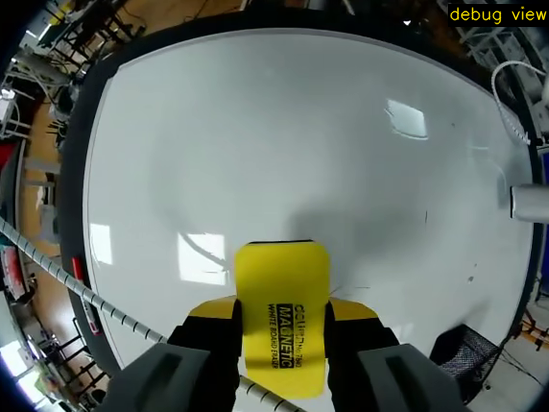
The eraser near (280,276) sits 9.2 centimetres from the camera.
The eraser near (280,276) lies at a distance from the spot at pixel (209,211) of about 12.0 centimetres.
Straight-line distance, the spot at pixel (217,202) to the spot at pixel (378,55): 26.7 centimetres.
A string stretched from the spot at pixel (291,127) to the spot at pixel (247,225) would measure 10.3 centimetres.
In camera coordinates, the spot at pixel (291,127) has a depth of 18.6 centimetres.
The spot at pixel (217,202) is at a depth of 18.9 centimetres.
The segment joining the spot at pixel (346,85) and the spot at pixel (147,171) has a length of 24.0 centimetres.
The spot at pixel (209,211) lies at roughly 18.9 centimetres from the camera.
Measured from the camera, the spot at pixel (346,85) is 18.3 centimetres away.
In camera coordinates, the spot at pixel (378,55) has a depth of 18.1 centimetres.
